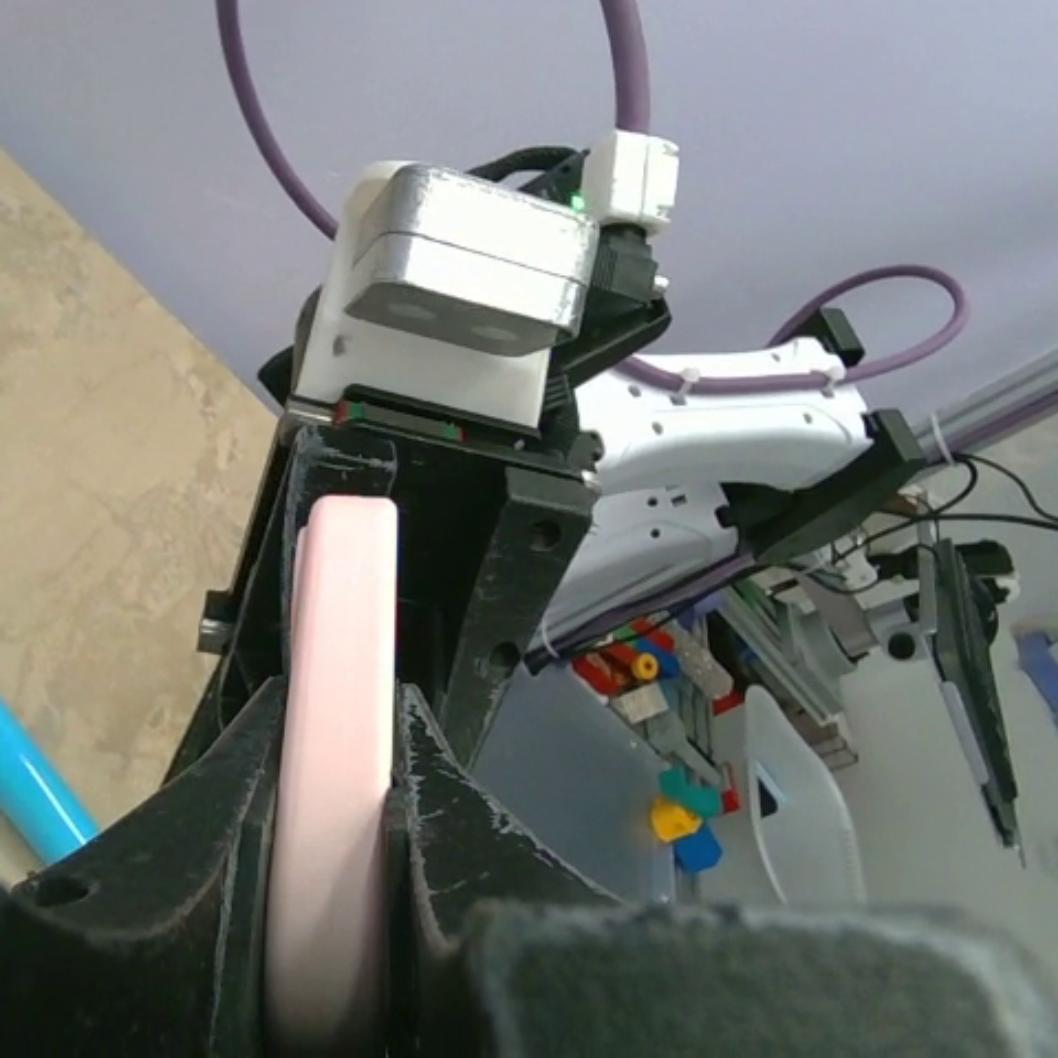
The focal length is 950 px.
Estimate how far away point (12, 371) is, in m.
0.641
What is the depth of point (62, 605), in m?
0.583
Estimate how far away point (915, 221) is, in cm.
67.1
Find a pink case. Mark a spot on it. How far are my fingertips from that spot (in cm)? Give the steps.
Where the fingertips would meet: at (342, 693), depth ≈ 14.8 cm
Pink case: at (340, 662), depth ≈ 11.0 cm
Forward = object depth - fingertip depth = 11.0 - 14.8 = -3.8 cm
Right of the fingertips ≈ 0.2 cm
Down from the fingertips ≈ -1.0 cm
Straight-line distance = sqrt(forward^2 + right^2 + down^2) = sqrt((-3.8)^2 + 0.2^2 + (-1.0)^2) = 3.9 cm
